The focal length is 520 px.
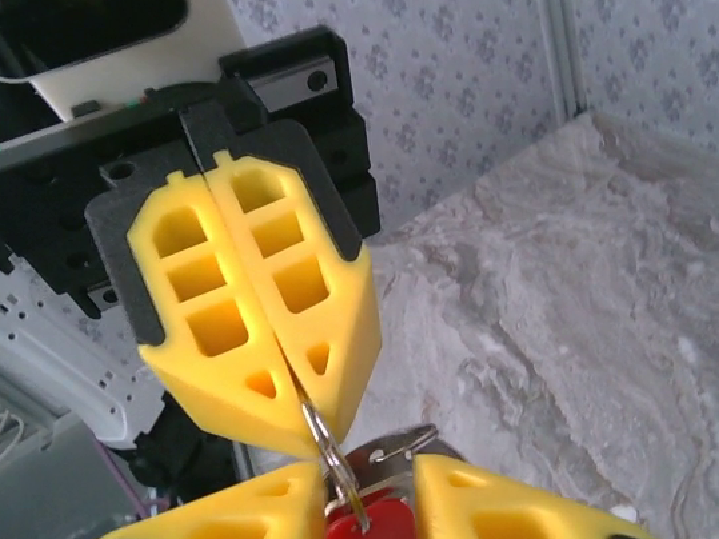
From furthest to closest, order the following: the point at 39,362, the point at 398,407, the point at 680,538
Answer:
the point at 398,407 → the point at 39,362 → the point at 680,538

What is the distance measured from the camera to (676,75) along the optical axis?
2.294 feet

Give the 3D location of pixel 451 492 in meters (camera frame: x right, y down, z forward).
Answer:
(0.013, 0.032, 0.074)

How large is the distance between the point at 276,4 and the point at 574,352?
0.564 m

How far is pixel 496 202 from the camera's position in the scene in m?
0.785

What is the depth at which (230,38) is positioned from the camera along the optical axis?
0.135 meters

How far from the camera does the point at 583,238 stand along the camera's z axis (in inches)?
26.00

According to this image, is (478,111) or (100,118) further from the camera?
(478,111)

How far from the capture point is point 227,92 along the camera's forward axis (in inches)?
5.09

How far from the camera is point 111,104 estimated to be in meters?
0.131

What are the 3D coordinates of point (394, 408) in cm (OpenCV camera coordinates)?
(3.9, 15.8, 58.5)

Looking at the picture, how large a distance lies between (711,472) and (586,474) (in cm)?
9.5

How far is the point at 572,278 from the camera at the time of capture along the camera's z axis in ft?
2.032

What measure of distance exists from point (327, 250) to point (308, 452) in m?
0.042

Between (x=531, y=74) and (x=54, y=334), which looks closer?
(x=54, y=334)

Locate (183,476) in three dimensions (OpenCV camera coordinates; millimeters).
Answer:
(-183, 216, 534)

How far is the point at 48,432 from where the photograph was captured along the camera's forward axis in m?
0.808

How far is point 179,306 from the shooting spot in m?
0.105

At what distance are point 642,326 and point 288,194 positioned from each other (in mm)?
528

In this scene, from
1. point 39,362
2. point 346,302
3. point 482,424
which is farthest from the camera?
point 482,424

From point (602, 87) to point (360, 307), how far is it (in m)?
0.891

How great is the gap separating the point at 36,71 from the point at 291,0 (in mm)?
663

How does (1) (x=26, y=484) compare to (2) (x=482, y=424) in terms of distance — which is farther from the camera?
(1) (x=26, y=484)
